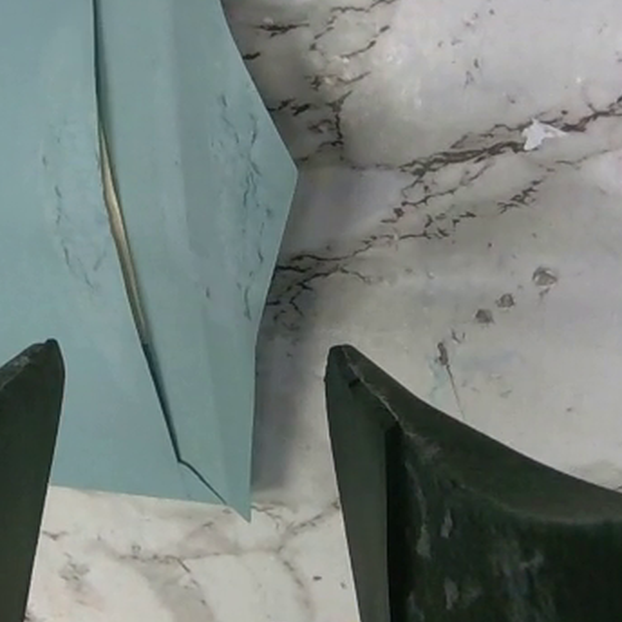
How far forward must the end effector still travel before its fingertips come level with the envelope at (111, 167) in mm?
99 millimetres
Which way should the end effector shift to line up with the envelope at (111, 167), left or right?
left
